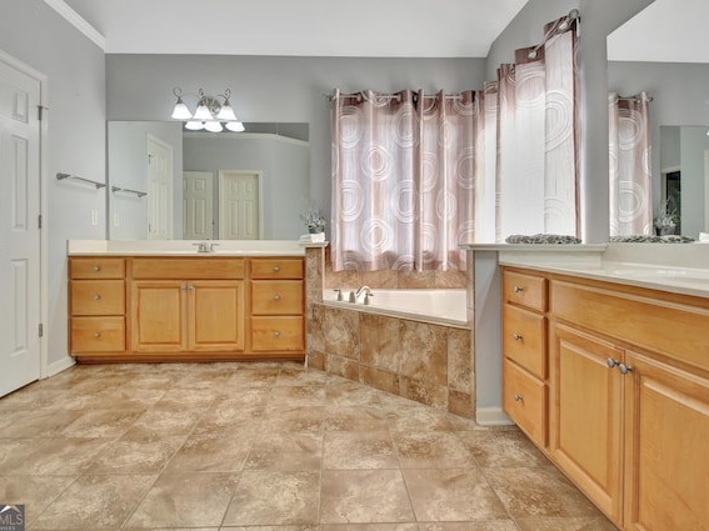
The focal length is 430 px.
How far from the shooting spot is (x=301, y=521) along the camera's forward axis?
4.59 feet

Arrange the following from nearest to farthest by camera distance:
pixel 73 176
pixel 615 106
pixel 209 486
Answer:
pixel 209 486, pixel 615 106, pixel 73 176

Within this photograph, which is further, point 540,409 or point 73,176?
point 73,176

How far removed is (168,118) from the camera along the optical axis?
3647 mm

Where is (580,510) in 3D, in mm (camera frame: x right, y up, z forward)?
(767, -832, 1477)

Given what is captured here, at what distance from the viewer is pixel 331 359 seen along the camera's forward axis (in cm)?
298

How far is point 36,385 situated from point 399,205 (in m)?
2.85

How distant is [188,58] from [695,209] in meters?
3.68

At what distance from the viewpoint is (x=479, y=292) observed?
2161 mm

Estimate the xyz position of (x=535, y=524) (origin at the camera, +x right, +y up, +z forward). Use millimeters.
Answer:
(583, -833, 1398)

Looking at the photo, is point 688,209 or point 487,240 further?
point 487,240

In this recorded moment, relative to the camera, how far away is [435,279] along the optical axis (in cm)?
362

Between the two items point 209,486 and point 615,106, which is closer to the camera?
point 209,486

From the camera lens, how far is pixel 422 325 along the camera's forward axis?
2.44m

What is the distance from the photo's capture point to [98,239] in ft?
11.4

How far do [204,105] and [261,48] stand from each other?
0.67 meters

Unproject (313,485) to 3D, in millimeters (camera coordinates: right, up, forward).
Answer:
(-155, -825, 1608)

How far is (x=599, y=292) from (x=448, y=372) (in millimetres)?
1091

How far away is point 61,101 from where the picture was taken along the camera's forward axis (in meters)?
3.02

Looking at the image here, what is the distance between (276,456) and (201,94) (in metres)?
3.05

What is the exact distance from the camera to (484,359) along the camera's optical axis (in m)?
2.18

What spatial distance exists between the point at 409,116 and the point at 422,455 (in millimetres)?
2610

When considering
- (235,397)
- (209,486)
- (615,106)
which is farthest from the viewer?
(235,397)
